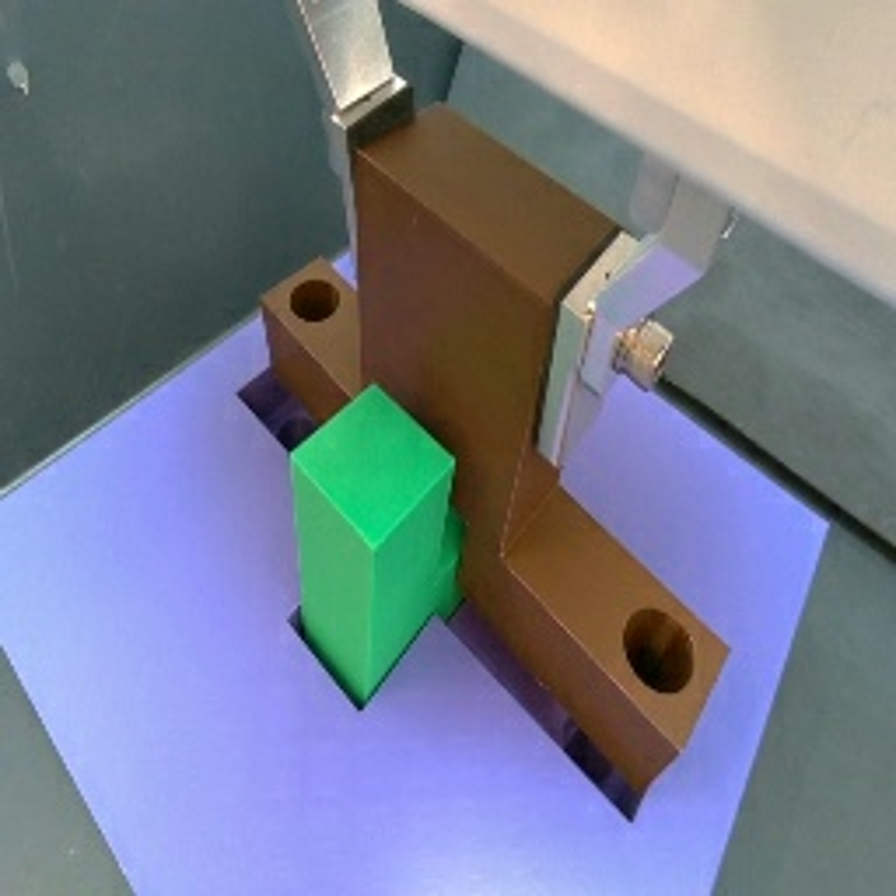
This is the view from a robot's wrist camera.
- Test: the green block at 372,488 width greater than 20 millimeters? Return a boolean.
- true
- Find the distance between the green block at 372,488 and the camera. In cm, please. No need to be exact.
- 14 centimeters
